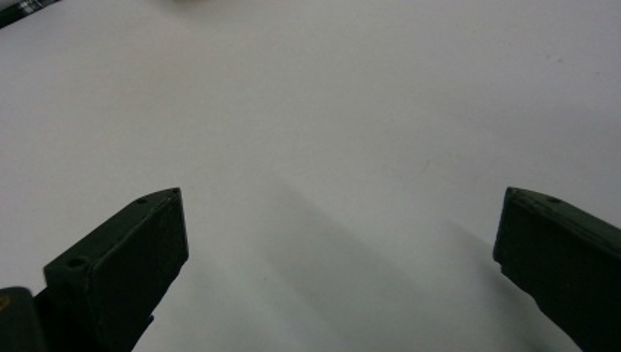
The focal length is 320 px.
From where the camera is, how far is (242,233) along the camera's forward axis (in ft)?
0.435

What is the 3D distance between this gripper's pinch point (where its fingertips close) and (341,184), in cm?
2.3

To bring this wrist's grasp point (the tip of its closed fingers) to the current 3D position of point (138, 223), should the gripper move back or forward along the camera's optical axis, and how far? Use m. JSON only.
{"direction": "back", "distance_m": 0.043}

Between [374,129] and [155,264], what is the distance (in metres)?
0.105

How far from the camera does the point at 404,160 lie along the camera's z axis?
133 millimetres

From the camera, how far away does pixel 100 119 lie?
200 millimetres

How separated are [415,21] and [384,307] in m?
0.155

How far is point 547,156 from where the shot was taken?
0.394ft

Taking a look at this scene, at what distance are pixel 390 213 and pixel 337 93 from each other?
0.072 metres

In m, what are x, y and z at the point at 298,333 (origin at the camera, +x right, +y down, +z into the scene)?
(-0.004, 0.053, 0.107)

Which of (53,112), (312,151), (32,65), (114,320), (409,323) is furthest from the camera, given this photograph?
(32,65)

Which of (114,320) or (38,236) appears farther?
(38,236)

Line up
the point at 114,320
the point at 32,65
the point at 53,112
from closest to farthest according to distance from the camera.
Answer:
the point at 114,320, the point at 53,112, the point at 32,65

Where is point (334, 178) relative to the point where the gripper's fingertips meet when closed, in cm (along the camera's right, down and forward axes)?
(0.2, -0.5, 2.4)

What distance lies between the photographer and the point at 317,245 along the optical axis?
0.402 feet

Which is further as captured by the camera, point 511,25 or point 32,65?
point 32,65

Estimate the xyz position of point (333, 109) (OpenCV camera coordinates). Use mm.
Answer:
(12, -33, 158)

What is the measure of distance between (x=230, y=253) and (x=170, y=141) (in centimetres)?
8.0

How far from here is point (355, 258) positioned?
116mm

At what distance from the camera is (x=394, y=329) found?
10.1 cm

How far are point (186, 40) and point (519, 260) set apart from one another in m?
0.235

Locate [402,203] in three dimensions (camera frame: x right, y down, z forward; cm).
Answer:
(3.6, 1.1, 12.4)

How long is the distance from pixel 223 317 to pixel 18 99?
25.0cm

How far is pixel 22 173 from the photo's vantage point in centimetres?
18.9

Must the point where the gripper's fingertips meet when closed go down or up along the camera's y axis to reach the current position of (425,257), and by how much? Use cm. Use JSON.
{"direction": "down", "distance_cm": 2.2}

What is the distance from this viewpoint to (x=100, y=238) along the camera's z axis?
0.208 feet

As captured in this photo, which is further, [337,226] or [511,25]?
[511,25]
